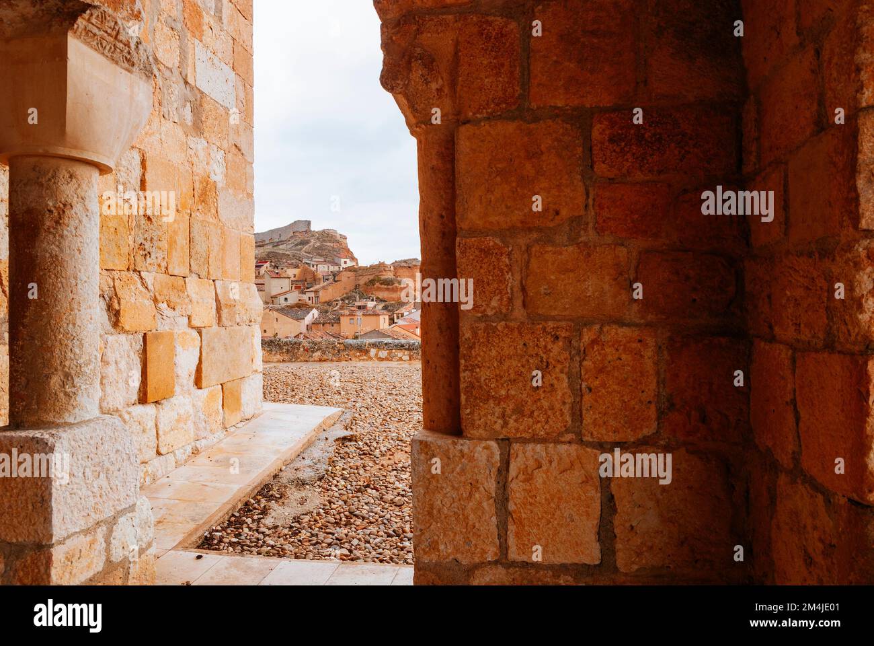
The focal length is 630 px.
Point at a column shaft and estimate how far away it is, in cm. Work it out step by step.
Position in the image: (53, 293)
Endpoints: (53, 159), (53, 424)
Size in the image = 424 − 159 = 265 px
Physical size ≈ 106.1 cm
Depth = focal length × physical size ÷ size in the image = 630 × 106.1 ÷ 265 = 252.2 cm
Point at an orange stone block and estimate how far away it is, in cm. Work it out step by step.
Position in the image: (553, 503)
Endpoints: (550, 444), (556, 562)
Size in the image = √((556 − 550)² + (562 − 444)²) = 118 px
Physical size ≈ 36.9 cm
Depth = focal length × physical size ÷ size in the image = 630 × 36.9 ÷ 118 = 197.0 cm
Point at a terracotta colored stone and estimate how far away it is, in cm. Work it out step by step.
Position in the image: (663, 143)
Endpoints: (591, 145), (733, 140)
Size in the image = √((733 − 591)² + (145 − 140)²) = 142 px
Physical size ≈ 44.5 cm
Depth = focal length × physical size ÷ size in the image = 630 × 44.5 ÷ 142 = 197.4 cm
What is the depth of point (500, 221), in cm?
200.4
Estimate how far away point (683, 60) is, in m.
1.981
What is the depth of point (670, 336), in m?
1.983
